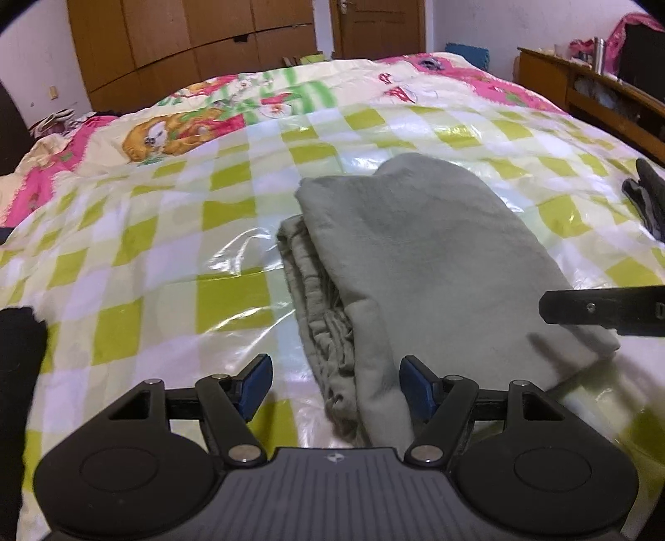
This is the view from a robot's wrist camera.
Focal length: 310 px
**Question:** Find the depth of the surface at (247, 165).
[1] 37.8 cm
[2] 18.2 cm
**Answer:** 1

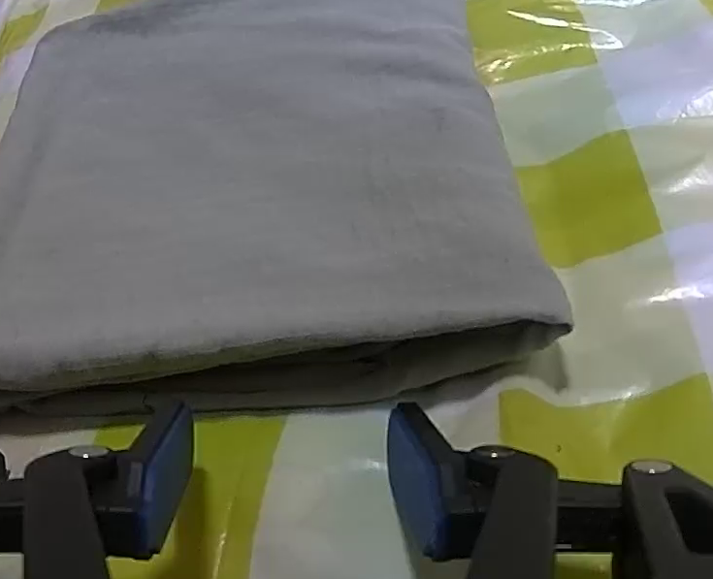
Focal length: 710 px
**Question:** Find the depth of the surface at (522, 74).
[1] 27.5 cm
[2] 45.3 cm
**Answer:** 1

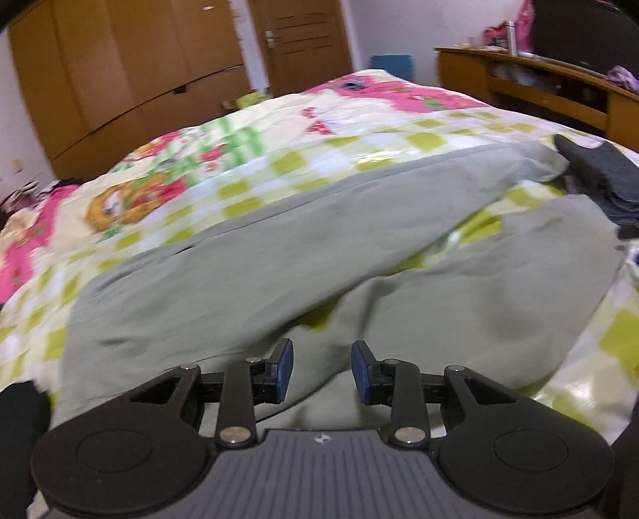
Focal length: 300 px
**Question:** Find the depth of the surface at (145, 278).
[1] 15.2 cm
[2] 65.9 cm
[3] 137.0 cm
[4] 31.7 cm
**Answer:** 4

